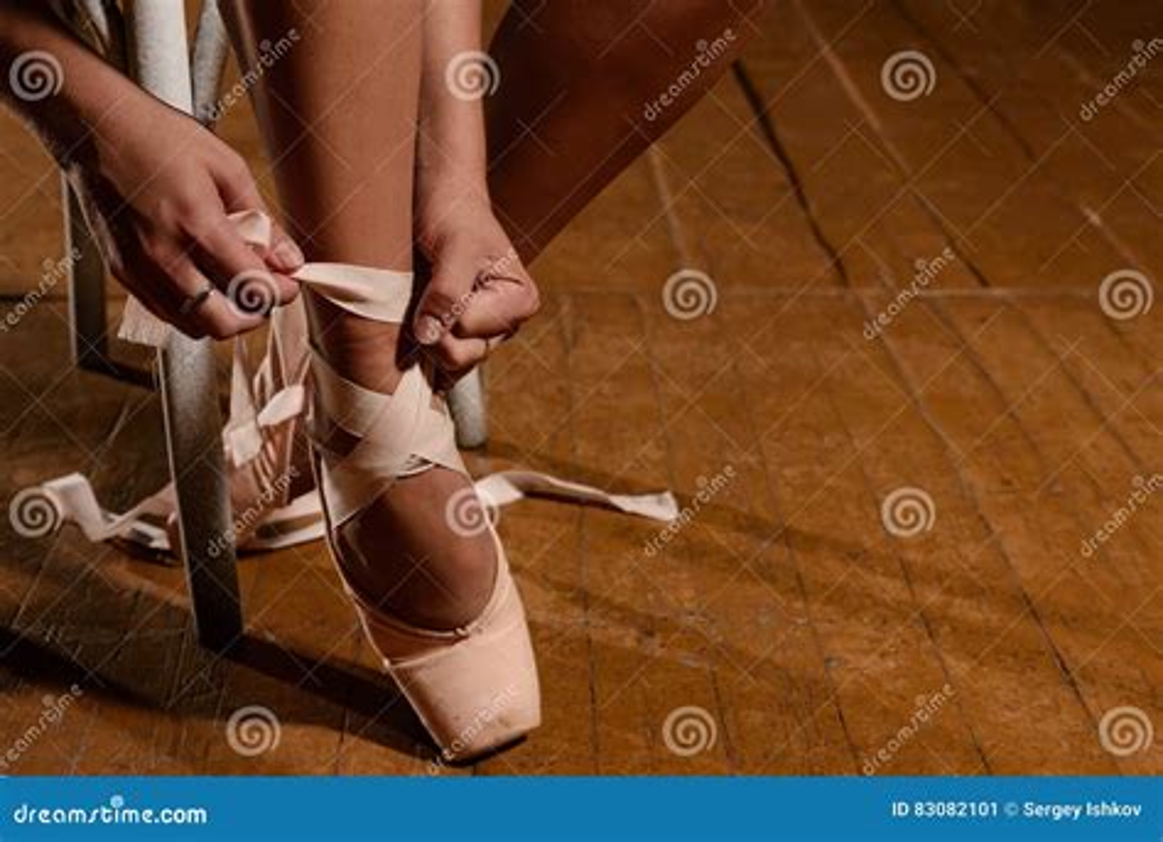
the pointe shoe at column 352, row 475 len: 0.27 metres.
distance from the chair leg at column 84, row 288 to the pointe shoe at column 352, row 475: 0.47 metres.
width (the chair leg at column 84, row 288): 0.02 metres.
